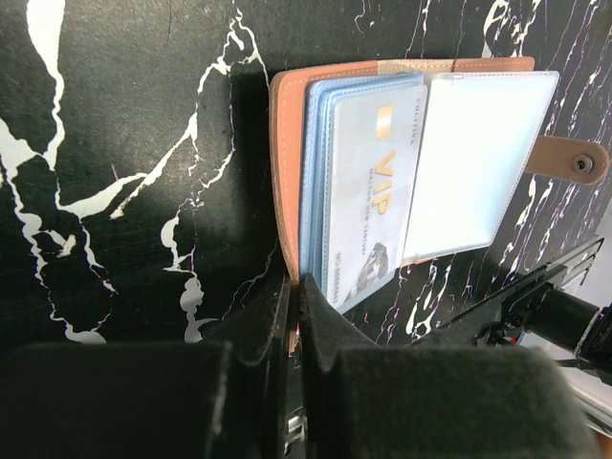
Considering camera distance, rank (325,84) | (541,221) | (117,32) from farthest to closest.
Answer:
(541,221) > (325,84) > (117,32)

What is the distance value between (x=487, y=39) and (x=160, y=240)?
185 mm

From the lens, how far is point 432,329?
0.950ft

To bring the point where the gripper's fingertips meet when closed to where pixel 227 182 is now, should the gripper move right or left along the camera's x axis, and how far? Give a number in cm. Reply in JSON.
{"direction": "left", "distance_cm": 2.1}

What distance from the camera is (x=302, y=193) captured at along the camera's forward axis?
12.4 cm

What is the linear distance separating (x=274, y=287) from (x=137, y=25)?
81 millimetres

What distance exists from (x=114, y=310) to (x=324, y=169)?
0.078 m

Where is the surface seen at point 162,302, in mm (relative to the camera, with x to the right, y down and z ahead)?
(-45, 23, 122)

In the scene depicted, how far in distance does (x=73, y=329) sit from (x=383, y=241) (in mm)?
121

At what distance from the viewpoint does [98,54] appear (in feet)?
0.281

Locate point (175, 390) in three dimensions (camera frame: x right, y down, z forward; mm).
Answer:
(-10, 13, 31)

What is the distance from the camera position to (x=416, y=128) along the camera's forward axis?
145 millimetres

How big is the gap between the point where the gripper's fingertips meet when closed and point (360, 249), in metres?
0.030

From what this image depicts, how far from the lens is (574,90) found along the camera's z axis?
11.62 inches

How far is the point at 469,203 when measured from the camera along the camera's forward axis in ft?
0.614

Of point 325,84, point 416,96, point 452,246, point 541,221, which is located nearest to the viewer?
point 325,84

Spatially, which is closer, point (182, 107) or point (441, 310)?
point (182, 107)

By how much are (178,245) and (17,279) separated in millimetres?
42

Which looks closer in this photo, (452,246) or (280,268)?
(280,268)

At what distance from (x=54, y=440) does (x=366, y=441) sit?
0.025m

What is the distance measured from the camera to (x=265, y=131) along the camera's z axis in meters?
0.123

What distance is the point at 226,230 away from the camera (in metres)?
0.128

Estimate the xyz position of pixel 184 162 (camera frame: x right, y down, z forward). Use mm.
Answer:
(-33, -20, 109)

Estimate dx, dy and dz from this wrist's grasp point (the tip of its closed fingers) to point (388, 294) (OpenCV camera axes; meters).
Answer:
(0.054, 0.017, 0.071)

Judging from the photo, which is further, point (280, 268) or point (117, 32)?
point (280, 268)

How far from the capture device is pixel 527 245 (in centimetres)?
37.2

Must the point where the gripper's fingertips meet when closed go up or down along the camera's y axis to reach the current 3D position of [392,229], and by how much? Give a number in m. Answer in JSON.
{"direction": "up", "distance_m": 0.020}
